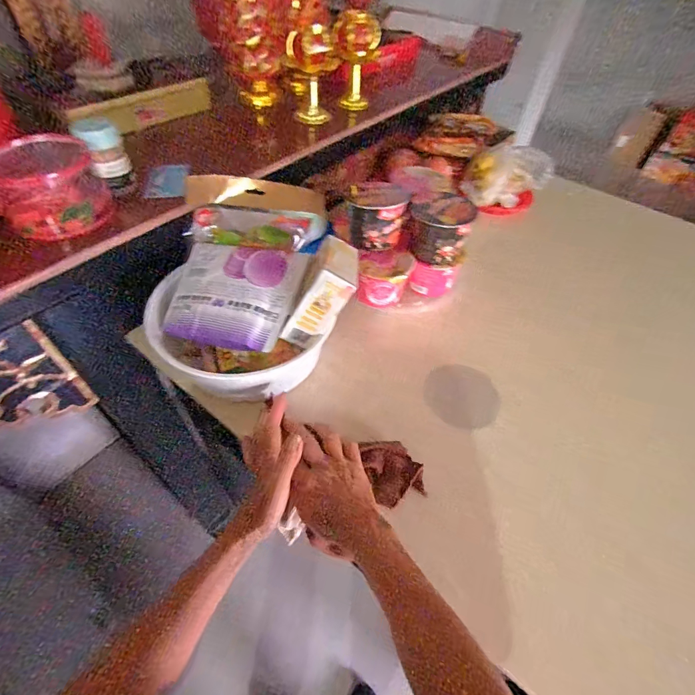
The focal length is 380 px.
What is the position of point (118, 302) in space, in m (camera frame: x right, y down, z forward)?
(-0.330, -0.065, 0.551)

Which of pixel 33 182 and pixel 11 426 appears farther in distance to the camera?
pixel 11 426

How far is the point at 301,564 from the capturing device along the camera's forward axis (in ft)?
3.949

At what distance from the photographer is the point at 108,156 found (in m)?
0.485

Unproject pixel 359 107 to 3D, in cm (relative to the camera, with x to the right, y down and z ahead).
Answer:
(2.6, -49.9, 79.6)

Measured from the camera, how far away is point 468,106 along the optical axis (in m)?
1.122

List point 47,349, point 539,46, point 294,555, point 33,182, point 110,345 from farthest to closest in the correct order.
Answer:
point 539,46 > point 294,555 > point 110,345 > point 47,349 > point 33,182

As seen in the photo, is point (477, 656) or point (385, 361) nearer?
point (477, 656)

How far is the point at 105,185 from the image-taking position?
49.0cm

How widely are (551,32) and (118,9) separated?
2.241 m

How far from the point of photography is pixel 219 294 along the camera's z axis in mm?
482

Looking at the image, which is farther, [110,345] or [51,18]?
[51,18]

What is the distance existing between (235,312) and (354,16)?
0.605 metres

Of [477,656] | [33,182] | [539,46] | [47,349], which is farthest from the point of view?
[539,46]

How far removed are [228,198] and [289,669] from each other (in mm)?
1225

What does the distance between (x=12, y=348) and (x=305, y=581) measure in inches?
41.34

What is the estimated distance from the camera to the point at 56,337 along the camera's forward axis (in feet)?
1.681

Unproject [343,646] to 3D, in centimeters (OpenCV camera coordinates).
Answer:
(-1.2, 85.3, 109.4)

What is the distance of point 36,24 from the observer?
708 mm

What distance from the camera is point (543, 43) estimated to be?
2.104 meters

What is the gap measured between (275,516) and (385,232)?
417mm

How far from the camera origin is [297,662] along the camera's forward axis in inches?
42.39

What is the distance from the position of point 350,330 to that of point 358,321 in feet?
0.061
